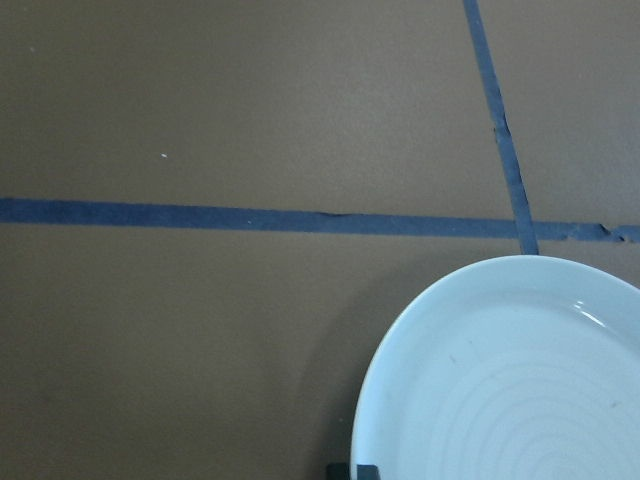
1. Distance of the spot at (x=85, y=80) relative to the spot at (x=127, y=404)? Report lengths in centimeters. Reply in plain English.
Roughly 14.3 centimetres.
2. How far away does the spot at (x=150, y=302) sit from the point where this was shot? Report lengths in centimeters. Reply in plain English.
About 18.2 centimetres.
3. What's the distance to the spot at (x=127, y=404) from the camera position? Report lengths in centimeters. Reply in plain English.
Maybe 16.7 centimetres.
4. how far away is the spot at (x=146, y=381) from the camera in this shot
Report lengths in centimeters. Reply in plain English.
Approximately 17.2 centimetres.
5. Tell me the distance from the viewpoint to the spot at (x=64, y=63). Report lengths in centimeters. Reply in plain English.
Looks like 21.0 centimetres.
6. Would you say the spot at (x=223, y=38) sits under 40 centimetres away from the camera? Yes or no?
yes
